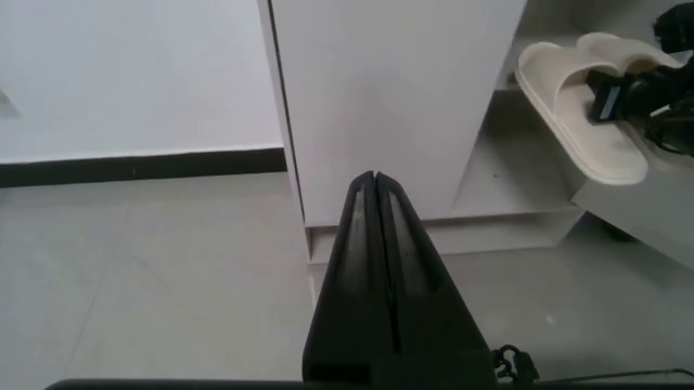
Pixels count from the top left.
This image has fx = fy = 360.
From this vantage point, how far off is the spot at pixel (39, 207)? No need to be exact.
Answer:
The distance between the lens and the spot at pixel (39, 207) is 665 millimetres.
Which is the far one, the spot at pixel (633, 166) or the spot at pixel (552, 248)?
Answer:
Of the two, the spot at pixel (633, 166) and the spot at pixel (552, 248), the farther is the spot at pixel (552, 248).
Is the spot at pixel (383, 152) set back farther from the camera than the spot at pixel (119, 22)? (Y/N)
Answer:
N.
